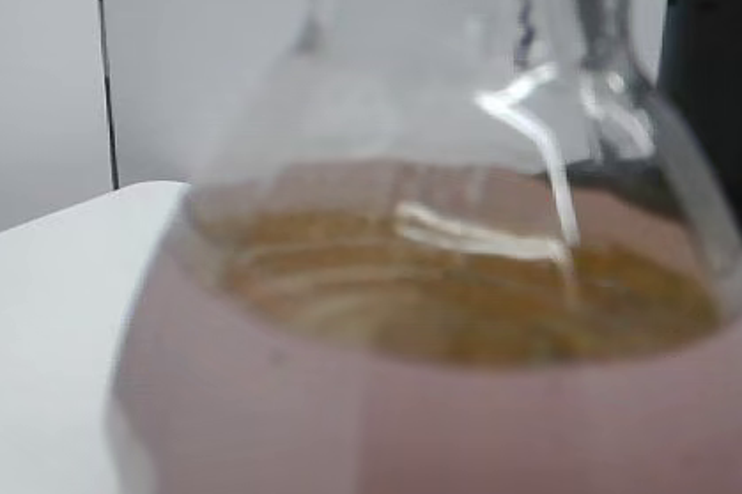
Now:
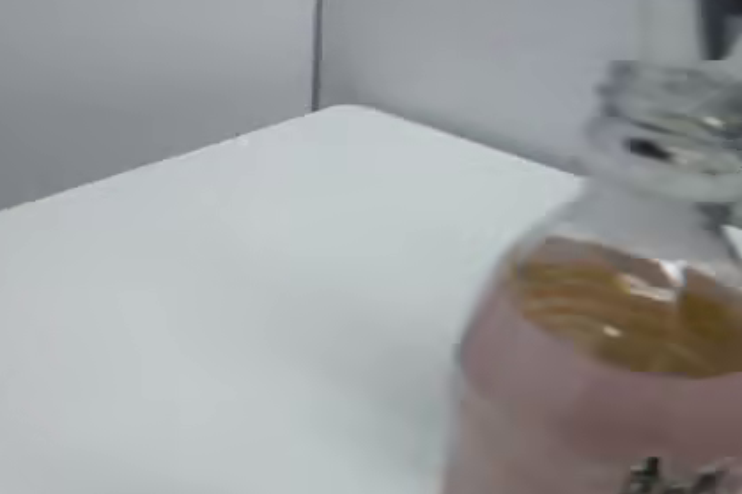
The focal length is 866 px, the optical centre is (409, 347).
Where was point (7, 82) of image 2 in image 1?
out of view
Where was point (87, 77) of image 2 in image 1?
out of view
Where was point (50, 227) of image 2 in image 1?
out of view
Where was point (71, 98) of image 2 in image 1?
out of view
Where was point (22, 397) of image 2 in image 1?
out of view
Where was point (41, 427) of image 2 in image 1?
out of view
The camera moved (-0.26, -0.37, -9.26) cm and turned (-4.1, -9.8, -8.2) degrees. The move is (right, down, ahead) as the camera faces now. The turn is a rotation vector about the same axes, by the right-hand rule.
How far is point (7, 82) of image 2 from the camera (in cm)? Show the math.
Match in image 1: out of view, so can't triangulate
Depth ≈ 57.3 cm
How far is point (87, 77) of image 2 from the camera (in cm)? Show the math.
Match in image 1: out of view, so can't triangulate
Depth ≈ 60.9 cm
